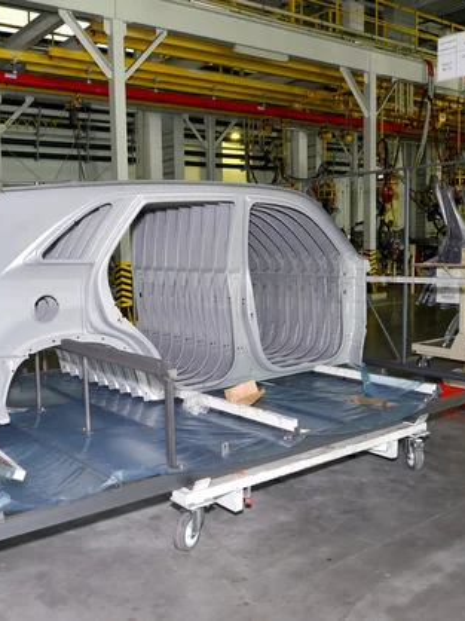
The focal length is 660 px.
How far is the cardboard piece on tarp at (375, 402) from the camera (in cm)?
442.0
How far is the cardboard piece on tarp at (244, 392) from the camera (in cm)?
441.8
